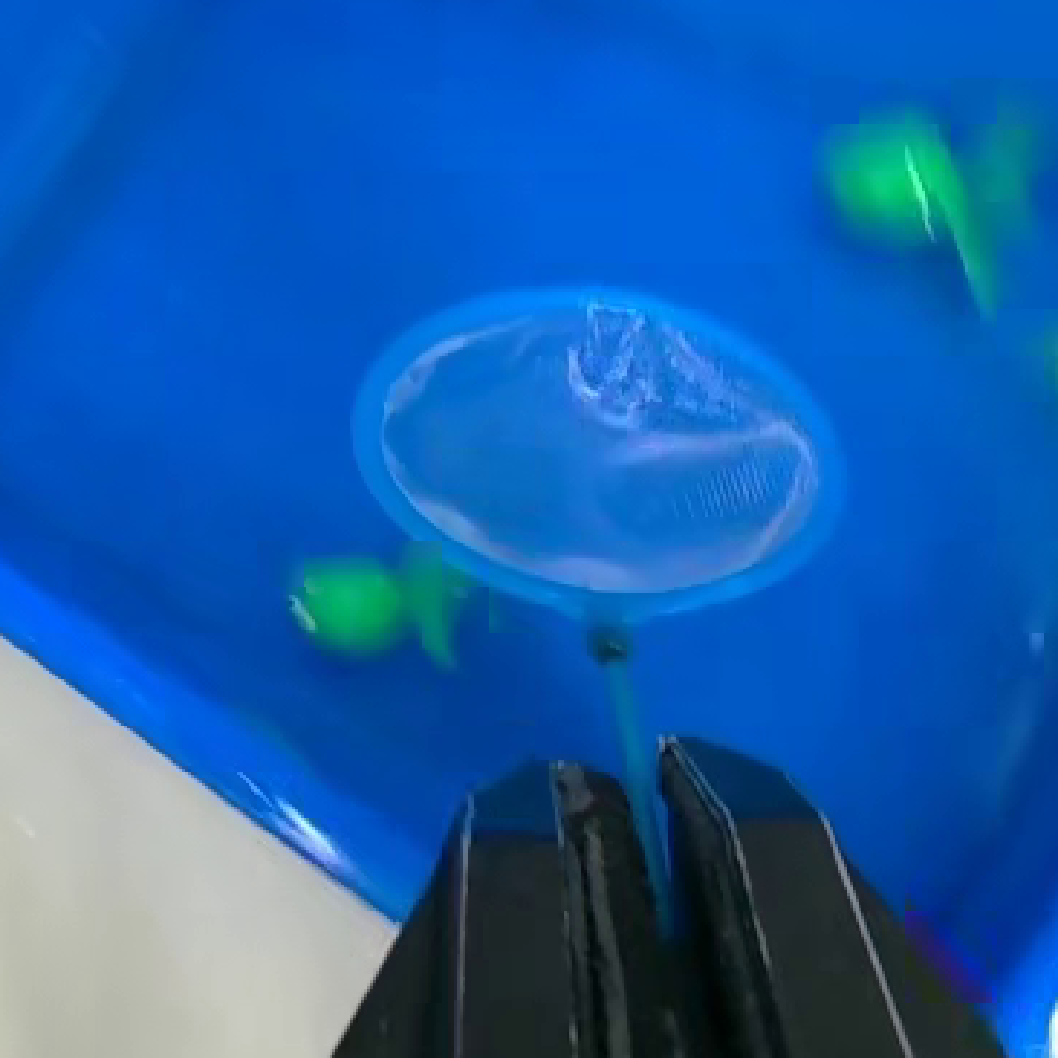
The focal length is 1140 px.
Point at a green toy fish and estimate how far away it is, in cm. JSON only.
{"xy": [897, 180], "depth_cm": 20.0}
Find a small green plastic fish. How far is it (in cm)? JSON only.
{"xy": [357, 608], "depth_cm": 20.5}
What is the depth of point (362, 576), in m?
0.209
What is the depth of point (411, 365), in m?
0.205
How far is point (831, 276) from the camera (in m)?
0.205
